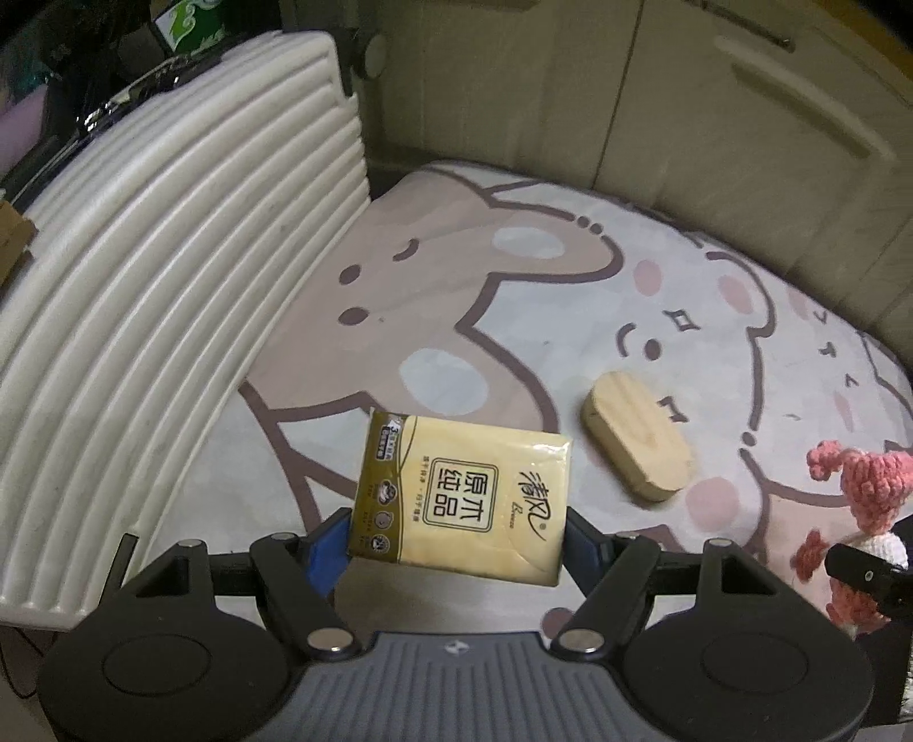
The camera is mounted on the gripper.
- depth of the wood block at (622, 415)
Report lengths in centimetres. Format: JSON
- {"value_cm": 26.0}
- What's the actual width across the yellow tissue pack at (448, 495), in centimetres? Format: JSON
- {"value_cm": 4.8}
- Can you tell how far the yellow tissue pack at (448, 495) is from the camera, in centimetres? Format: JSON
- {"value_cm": 13.5}
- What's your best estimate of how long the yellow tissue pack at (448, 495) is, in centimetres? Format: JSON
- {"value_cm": 6.8}
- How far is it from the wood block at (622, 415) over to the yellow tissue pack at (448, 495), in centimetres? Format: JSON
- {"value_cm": 16.8}
